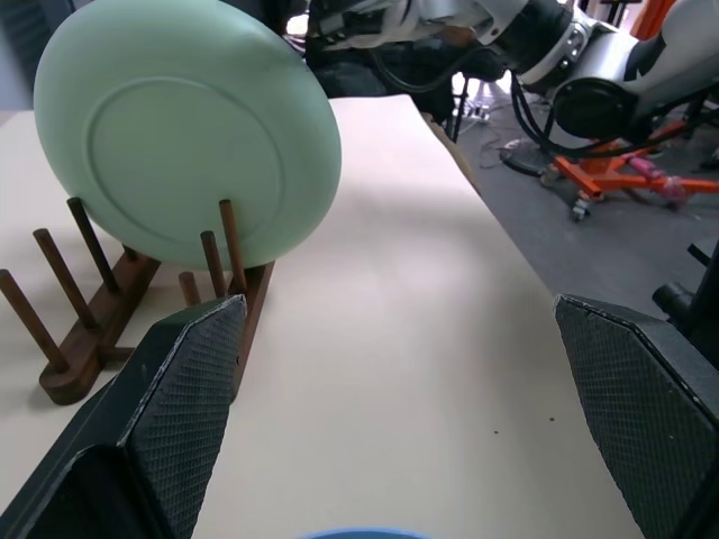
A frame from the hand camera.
How far away from the viewer does the rack near x=100, y=304 sit?
Options: 30.7 cm | 16.1 cm
30.7 cm
What depth does the camera see the point at x=418, y=394 at?
Options: 27.3 cm | 12.5 cm
27.3 cm
Tell me the distance between the camera and the point at x=520, y=474.
Options: 39.9 cm | 68.5 cm | 23.2 cm | 117.6 cm
23.2 cm
depth of the point at x=84, y=135
Options: 24.5 cm | 45.7 cm
24.5 cm
the depth at the point at x=308, y=111?
Options: 25.4 cm | 46.3 cm
25.4 cm
Estimate the real-world distance between the rack near x=100, y=304 and the point at x=520, y=474.
Options: 133.3 cm | 62.2 cm | 29.0 cm
29.0 cm
Nearer to camera: the point at x=510, y=40, or the point at x=418, y=489?
Options: the point at x=510, y=40 | the point at x=418, y=489
the point at x=418, y=489
i need the depth for the point at x=611, y=464
Options: 4.1 cm | 7.9 cm | 15.3 cm | 2.1 cm
7.9 cm
